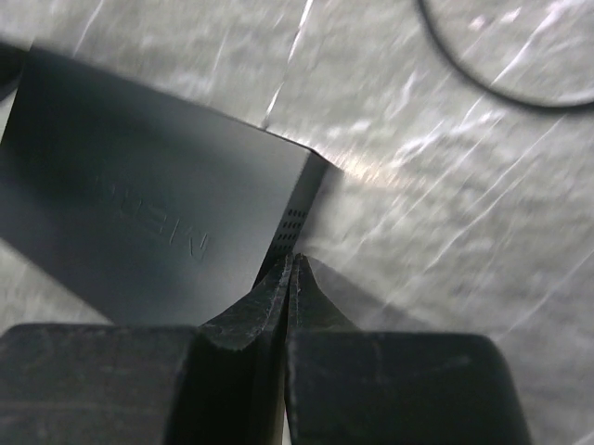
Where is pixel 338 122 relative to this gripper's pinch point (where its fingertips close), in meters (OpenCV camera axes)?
(0.019, -0.058, 0.000)

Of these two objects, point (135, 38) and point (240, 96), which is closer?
point (240, 96)

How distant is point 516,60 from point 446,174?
4.6 cm

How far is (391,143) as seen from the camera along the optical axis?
14.2cm

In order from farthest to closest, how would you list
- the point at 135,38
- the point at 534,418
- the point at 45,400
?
the point at 135,38 > the point at 534,418 > the point at 45,400

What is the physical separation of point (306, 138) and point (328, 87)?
2.3 cm

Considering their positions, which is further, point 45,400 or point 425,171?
point 425,171

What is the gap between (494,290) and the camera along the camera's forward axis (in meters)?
0.128

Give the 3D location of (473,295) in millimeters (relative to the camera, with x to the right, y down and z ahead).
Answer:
(61, 27, 130)

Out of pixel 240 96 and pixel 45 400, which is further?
pixel 240 96

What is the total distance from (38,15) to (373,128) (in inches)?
8.47

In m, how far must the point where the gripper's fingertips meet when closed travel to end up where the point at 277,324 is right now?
0.068

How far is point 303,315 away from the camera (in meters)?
0.086

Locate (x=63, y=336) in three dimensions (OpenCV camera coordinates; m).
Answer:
(-0.022, 0.011, 0.033)

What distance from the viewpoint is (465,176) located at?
0.435 feet

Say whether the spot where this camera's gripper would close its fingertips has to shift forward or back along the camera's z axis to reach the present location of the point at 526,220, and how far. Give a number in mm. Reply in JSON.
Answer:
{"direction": "back", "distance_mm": 24}

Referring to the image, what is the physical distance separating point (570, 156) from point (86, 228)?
0.197 metres

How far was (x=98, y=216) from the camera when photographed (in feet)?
0.538

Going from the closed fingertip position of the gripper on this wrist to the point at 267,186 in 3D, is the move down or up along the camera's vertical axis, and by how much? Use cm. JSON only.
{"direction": "up", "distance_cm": 3.1}

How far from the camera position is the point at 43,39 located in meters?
0.212

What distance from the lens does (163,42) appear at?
181mm

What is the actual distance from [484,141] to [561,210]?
0.034 m

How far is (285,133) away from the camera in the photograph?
0.516ft

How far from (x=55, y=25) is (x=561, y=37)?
253 millimetres

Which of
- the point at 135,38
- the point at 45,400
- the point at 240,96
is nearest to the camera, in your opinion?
the point at 45,400

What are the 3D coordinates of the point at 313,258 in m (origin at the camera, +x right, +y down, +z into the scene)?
(0.004, 0.016, 0.151)

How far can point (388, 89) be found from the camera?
143 mm
